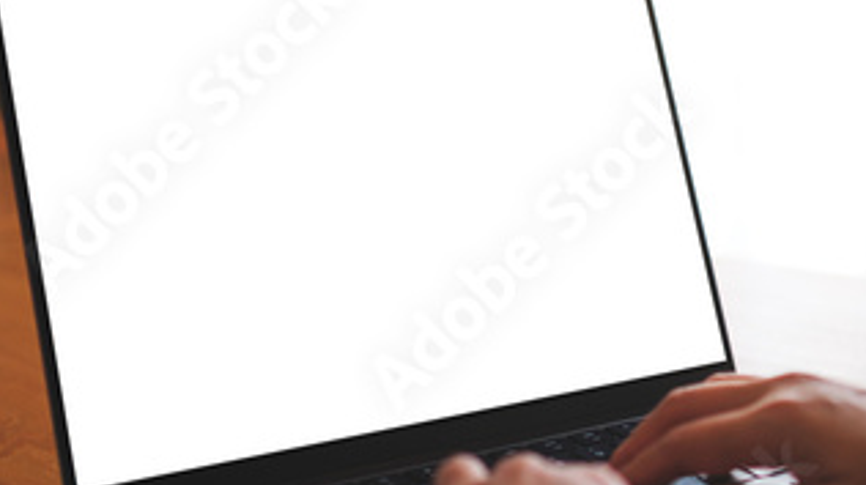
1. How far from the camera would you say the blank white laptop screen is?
approximately 90.7 cm
